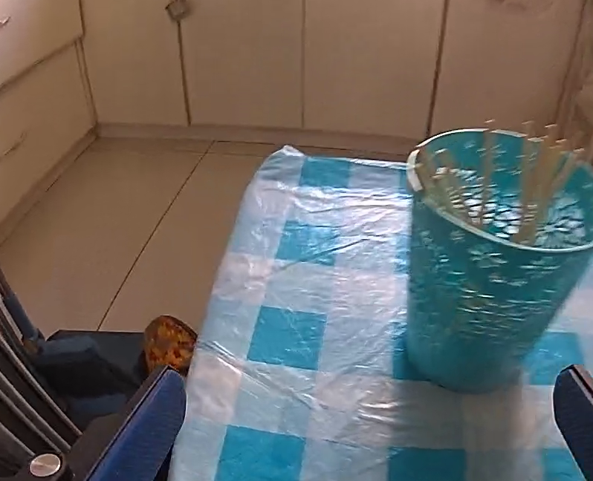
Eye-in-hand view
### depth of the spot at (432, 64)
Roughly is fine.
Approx. 111 cm.

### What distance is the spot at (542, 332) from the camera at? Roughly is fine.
Approx. 26 cm.

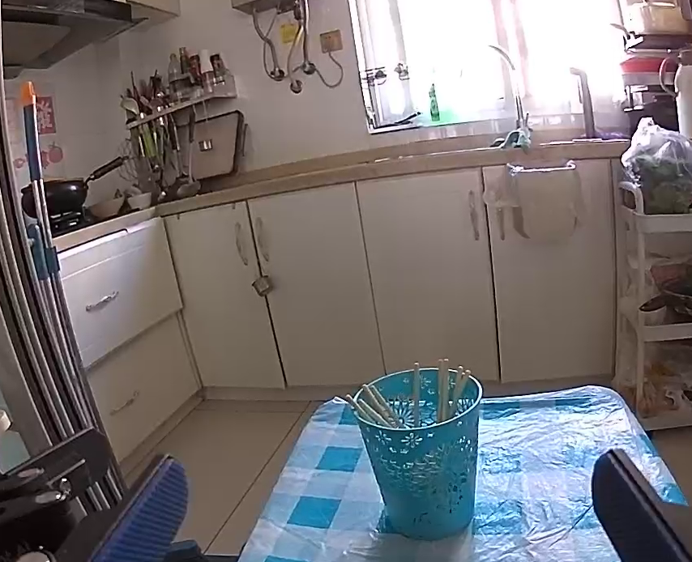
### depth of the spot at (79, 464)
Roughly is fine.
Approx. 14 cm.

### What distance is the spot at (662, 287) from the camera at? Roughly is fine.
Approx. 109 cm.

